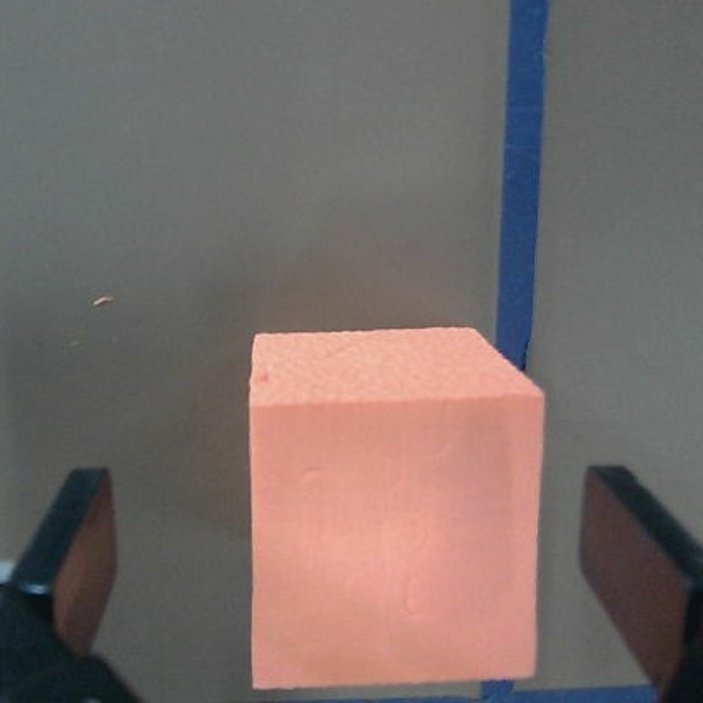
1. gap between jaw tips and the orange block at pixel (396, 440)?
0.015 m
